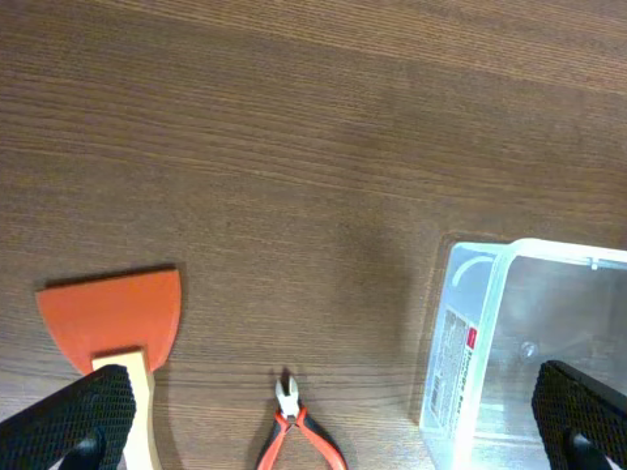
Which is further off, pixel (x=472, y=392) or pixel (x=314, y=380)?
A) pixel (x=472, y=392) B) pixel (x=314, y=380)

B

What's the straight distance from pixel (x=68, y=24) over to pixel (x=472, y=392)?
A) 2472 mm B) 1300 mm C) 683 mm D) 359 mm

D

Measure how far pixel (x=314, y=380) and pixel (x=231, y=78) are from each other.
A) 494 mm B) 1030 mm C) 237 mm D) 113 mm

C

I want to know how far pixel (x=593, y=266) is from the camera.
A) 1171 mm B) 336 mm C) 627 mm D) 180 mm

B

What's the straight distance from pixel (x=591, y=330) over to pixel (x=3, y=107)?
A) 485 mm B) 257 mm C) 136 mm D) 72 mm

A

From where this photo was taken, how far away is pixel (x=3, y=107)?
A) 303 mm B) 589 mm

A

